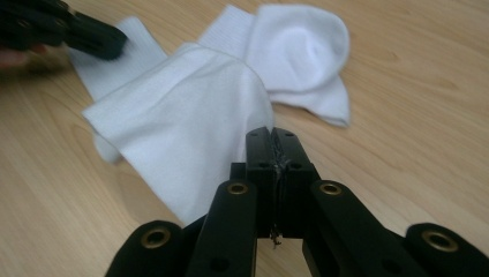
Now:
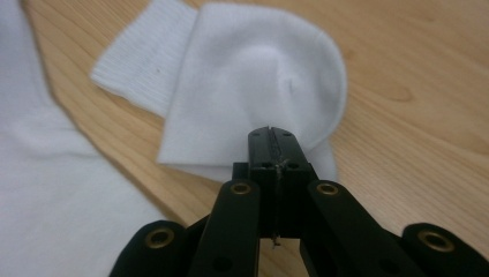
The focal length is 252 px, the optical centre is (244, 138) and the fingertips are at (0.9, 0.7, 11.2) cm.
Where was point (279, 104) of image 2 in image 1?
[308, 59]
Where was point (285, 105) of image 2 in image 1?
[312, 60]
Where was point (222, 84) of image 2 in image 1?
[272, 50]
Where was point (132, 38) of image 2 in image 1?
[215, 29]
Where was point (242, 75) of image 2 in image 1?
[284, 45]
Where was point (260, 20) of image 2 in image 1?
[293, 13]
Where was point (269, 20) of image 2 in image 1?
[300, 11]
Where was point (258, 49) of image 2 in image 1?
[293, 29]
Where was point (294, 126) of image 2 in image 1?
[317, 70]
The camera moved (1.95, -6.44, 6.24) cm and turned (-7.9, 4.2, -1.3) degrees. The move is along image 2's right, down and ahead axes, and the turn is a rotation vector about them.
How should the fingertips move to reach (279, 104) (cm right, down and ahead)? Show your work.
Same point in image 1: (308, 59)
Lens distortion: small
Corrected for the turn = (308, 59) rotated by (7.9, -4.2, 1.3) degrees = (294, 22)
Shift in y = 22 - 104 = -82 px
Pixels from centre = 22 - 138 = -116 px
Depth = (focal length · move down - pixels from centre · move ahead) / shift = (252 · (-6.44) - (-116) · 6.24) / (-82) = (-1622.88 - (-723.84)) / (-82) = -899.04 / (-82) = 11.0 cm
Right of the camera = (x - centre x) · depth / focal length = (279 - 244) · 11.0 / 252 = 1.5 cm
Down from the camera = (y - centre y) · depth / focal length = (104 - 138) · 11.0 / 252 = -1.5 cm
Offset = (right, down, depth) - fingertips = (1.5, -1.5, 11.0) - (0.9, 0.7, 11.2) = (0.6, -2.2, -0.2) cm
Is that point where the fingertips would close? no
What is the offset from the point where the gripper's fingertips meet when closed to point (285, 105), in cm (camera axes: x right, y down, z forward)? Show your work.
Same point in image 1: (312, 60)
Lens distortion: small
Corrected for the turn = (312, 60) rotated by (7.9, -4.2, 1.3) degrees = (298, 23)
Shift in y = 23 - 105 = -82 px
Pixels from centre = 23 - 138 = -115 px
Depth = (focal length · move down - pixels from centre · move ahead) / shift = (252 · (-6.44) - (-115) · 6.24) / (-82) = (-1622.88 - (-717.6)) / (-82) = -905.28 / (-82) = 11.0 cm
Right of the camera = (x - centre x) · depth / focal length = (285 - 244) · 11.0 / 252 = 1.8 cm
Down from the camera = (y - centre y) · depth / focal length = (105 - 138) · 11.0 / 252 = -1.4 cm
Offset = (right, down, depth) - fingertips = (1.8, -1.4, 11.0) - (0.9, 0.7, 11.2) = (0.9, -2.1, -0.2) cm
Is that point where the fingertips would close? no
